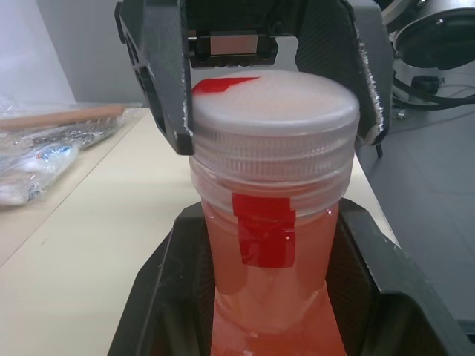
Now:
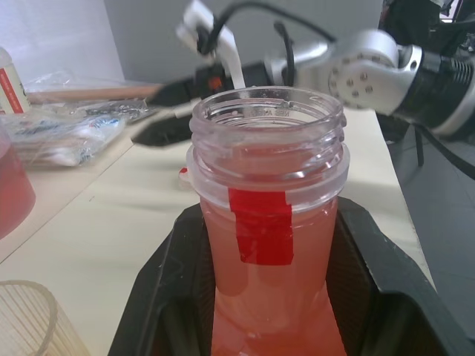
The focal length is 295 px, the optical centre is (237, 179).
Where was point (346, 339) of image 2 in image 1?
on the gripper
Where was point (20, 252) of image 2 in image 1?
out of view
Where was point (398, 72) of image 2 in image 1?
moved
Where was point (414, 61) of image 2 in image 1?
moved
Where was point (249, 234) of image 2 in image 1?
on the gripper
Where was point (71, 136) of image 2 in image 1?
[15, 172]
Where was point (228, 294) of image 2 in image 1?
on the gripper
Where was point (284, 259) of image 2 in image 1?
on the gripper
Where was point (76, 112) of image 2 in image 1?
[21, 142]
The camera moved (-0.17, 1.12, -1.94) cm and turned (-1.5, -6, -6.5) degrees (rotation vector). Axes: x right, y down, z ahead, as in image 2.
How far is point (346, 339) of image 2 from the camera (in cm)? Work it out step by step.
In image 1: it moves with the camera, so can't triangulate
Estimated depth ≈ 6.6 cm
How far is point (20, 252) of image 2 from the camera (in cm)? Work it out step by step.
In image 1: out of view, so can't triangulate
Estimated depth ≈ 29.2 cm
